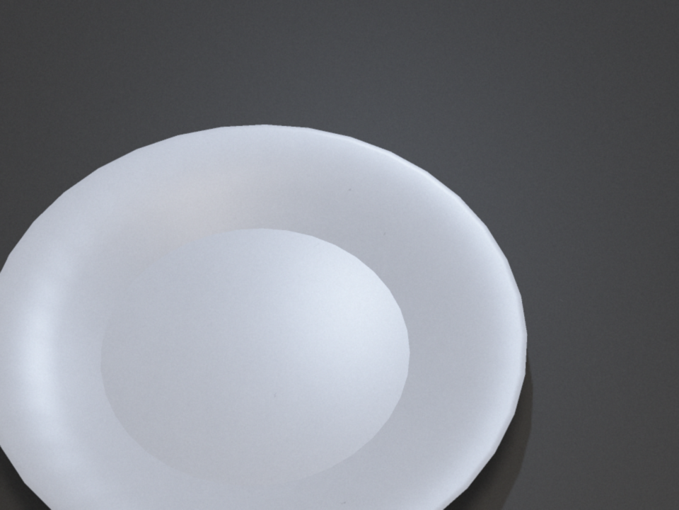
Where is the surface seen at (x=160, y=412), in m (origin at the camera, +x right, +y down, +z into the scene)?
(-0.076, 0.067, 0.791)

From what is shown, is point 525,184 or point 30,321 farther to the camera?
point 525,184

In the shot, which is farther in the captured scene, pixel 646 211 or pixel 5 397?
pixel 646 211

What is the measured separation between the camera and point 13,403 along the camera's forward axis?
780 mm

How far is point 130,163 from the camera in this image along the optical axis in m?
0.855

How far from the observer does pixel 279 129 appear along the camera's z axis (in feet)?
2.842

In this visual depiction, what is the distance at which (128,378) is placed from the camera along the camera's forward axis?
80.1cm

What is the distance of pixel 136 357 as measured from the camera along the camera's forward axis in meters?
0.808

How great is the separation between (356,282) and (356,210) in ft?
0.120

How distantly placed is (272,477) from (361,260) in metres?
0.118

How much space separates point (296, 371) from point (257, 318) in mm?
33

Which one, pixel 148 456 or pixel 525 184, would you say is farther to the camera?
pixel 525 184

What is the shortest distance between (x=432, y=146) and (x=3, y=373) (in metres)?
0.232

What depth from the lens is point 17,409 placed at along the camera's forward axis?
0.778 metres

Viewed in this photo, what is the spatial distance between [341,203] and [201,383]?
0.111 m

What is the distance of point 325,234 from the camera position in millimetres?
846

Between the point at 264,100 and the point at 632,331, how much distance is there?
21.4 centimetres

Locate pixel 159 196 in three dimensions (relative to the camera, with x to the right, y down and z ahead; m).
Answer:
(-0.082, -0.027, 0.851)

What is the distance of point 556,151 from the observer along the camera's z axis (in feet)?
2.892

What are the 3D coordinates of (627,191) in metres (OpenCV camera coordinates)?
(0.134, -0.029, 0.867)

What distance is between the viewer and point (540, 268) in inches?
33.08
